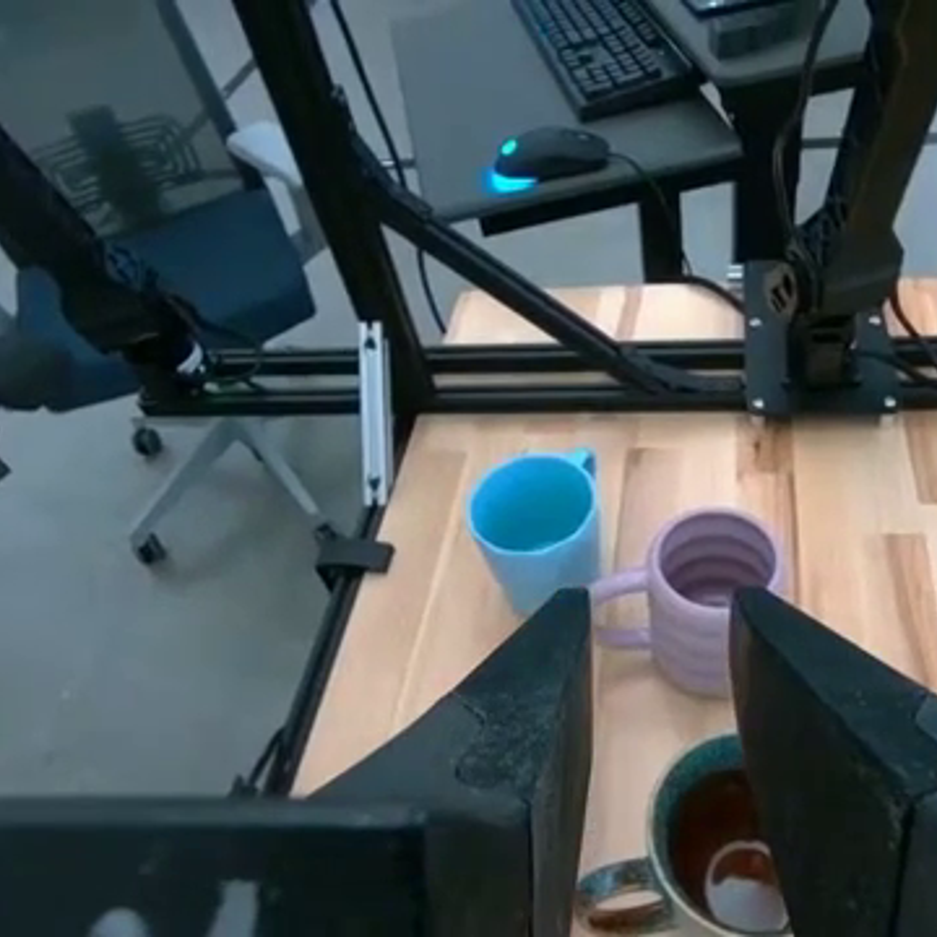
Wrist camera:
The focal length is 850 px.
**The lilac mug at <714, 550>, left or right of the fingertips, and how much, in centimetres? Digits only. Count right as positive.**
+6.9

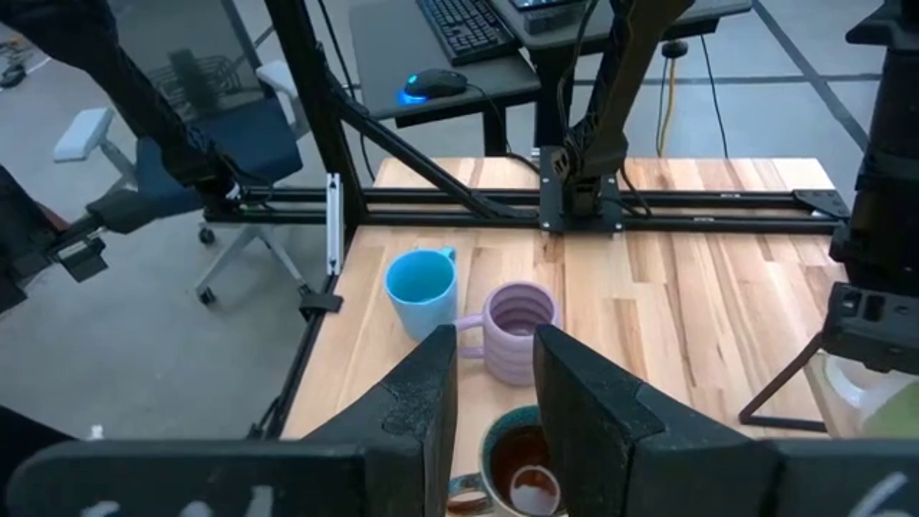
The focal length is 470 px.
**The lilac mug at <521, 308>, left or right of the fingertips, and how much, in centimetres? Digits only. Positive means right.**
+6.6

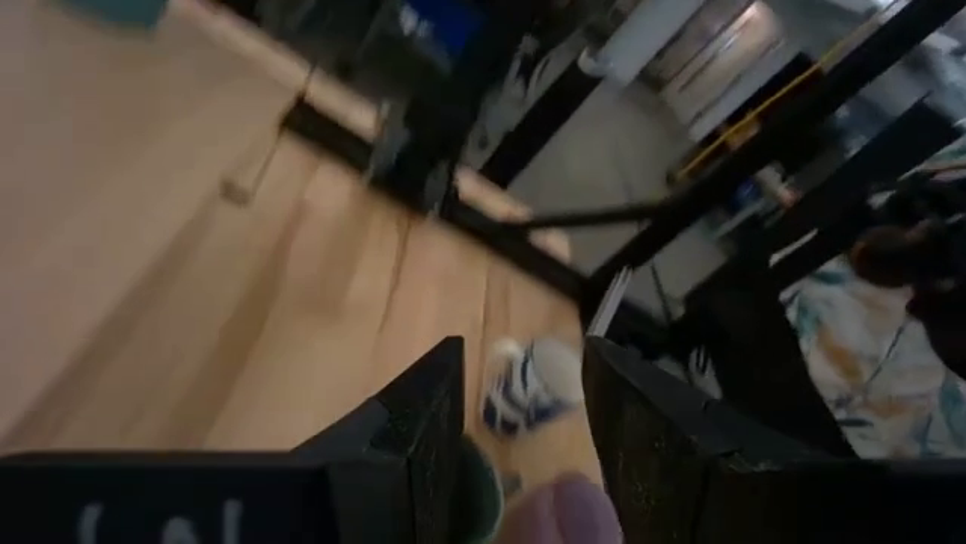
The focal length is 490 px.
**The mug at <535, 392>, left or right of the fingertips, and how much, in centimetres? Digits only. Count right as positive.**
+3.8

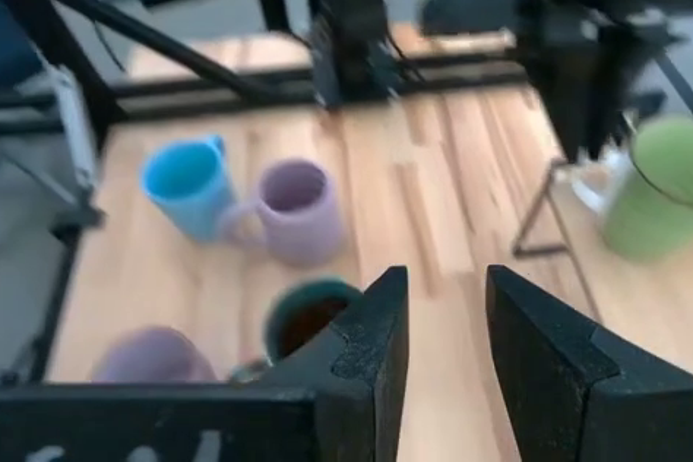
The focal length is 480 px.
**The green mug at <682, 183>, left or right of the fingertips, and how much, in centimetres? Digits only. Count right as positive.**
+21.1

